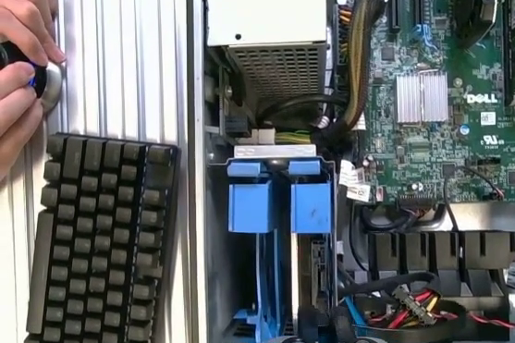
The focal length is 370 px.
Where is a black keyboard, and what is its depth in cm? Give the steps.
Location: (105, 226)
Endpoints: (31, 277), (159, 291)
Span in the image = √((159 - 31)² + (291 - 277)²) = 129 px
Real span ≈ 12.0 cm
Depth = focal length × real span / span in the image = 370 × 12.0 / 129 = 34.4 cm
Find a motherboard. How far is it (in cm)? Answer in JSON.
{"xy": [479, 71], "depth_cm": 32.5}
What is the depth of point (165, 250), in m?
0.347
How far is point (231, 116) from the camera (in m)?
0.214
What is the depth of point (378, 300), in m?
0.248
